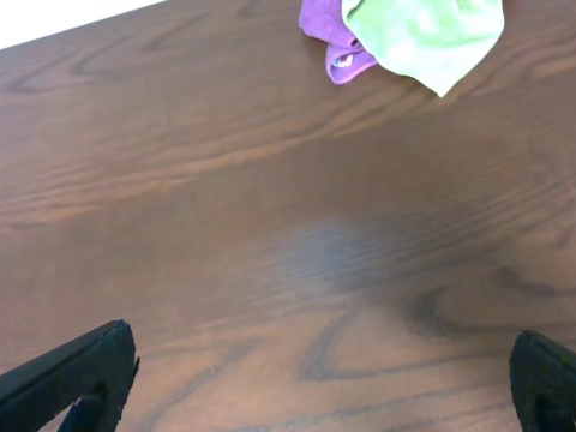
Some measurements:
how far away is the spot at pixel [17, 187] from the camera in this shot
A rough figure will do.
~46 cm.
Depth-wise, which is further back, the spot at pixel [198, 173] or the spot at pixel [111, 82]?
The spot at pixel [111, 82].
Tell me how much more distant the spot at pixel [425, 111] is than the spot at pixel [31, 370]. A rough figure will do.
~32 cm.
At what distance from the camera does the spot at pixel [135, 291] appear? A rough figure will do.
~36 cm.
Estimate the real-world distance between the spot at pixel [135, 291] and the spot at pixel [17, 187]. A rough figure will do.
~22 cm.
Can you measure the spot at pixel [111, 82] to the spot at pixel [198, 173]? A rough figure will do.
~21 cm.
